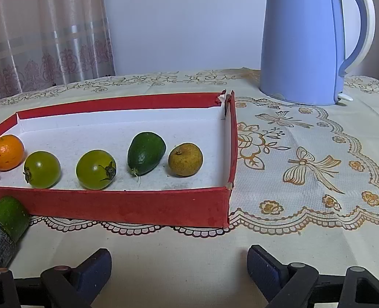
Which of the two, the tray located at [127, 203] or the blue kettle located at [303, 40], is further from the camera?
The blue kettle.
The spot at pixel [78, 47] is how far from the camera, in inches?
Approximately 45.8 inches.
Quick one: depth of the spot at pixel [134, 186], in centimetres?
Approximately 22.7 centimetres.
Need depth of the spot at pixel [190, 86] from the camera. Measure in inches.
Approximately 20.0 inches.
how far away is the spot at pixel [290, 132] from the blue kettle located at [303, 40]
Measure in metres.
Approximately 0.176 metres.
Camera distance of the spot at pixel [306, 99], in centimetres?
Approximately 40.4 centimetres.
